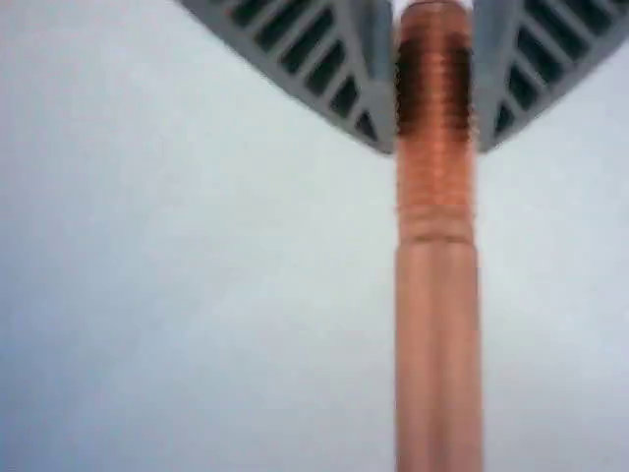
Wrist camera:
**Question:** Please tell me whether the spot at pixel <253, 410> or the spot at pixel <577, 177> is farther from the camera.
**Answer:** The spot at pixel <253, 410> is the farther one.

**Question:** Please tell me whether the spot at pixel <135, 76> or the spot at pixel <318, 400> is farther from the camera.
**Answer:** The spot at pixel <318, 400> is the farther one.

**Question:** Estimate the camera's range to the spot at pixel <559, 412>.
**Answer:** Around 17.6cm.

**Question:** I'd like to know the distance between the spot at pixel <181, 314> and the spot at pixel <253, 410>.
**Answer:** 5.6cm

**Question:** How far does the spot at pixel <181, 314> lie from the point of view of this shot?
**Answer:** About 17.8cm.

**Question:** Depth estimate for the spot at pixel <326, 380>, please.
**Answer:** The depth is 18.4cm.

